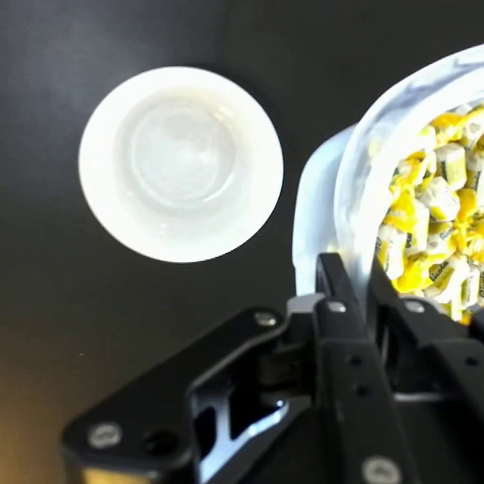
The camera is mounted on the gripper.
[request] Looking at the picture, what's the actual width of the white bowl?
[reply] 163 mm
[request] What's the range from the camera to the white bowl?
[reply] 472 mm
